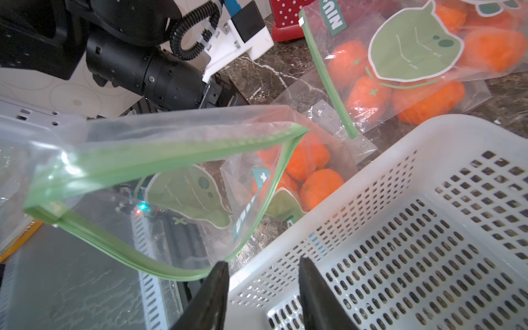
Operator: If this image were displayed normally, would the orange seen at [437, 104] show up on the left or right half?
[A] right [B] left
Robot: [A]
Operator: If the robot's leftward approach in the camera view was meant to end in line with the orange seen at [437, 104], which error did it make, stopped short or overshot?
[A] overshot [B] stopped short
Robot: [A]
